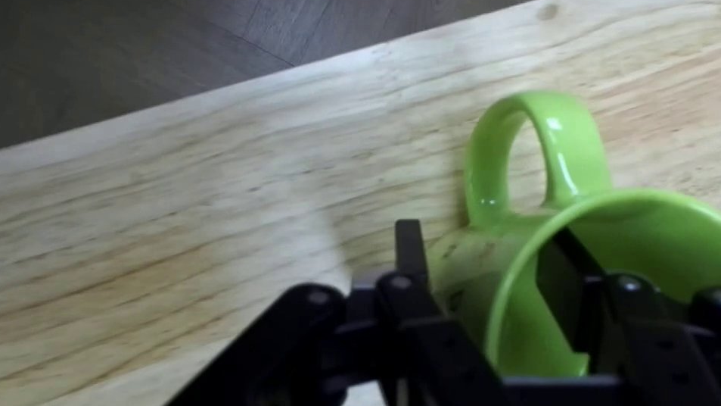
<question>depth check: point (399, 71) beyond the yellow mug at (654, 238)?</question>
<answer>yep</answer>
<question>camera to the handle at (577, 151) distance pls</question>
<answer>15.3 centimetres</answer>
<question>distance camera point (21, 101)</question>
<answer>81.8 centimetres</answer>
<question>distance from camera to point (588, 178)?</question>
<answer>15.2 centimetres</answer>
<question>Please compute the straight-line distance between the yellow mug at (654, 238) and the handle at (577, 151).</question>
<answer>3.7 centimetres</answer>
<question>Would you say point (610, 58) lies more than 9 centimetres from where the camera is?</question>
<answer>yep</answer>
